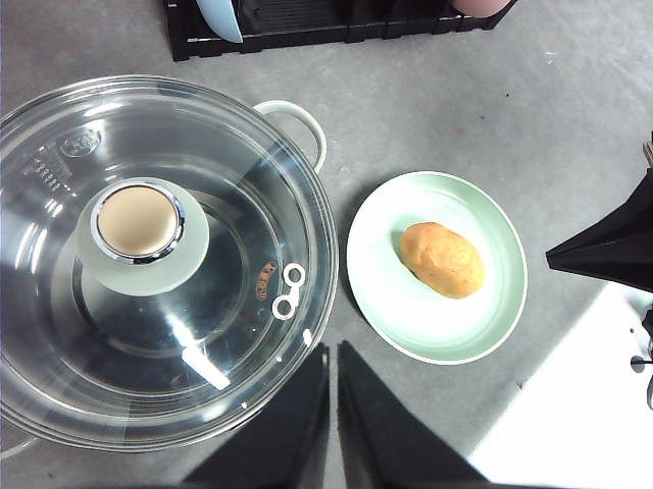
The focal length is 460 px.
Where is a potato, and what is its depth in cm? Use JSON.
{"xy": [436, 254], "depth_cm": 44.8}
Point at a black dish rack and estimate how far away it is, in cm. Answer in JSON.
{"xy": [270, 22], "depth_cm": 51.0}
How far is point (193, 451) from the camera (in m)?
0.40
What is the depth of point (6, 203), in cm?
30.3
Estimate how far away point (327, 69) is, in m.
0.53
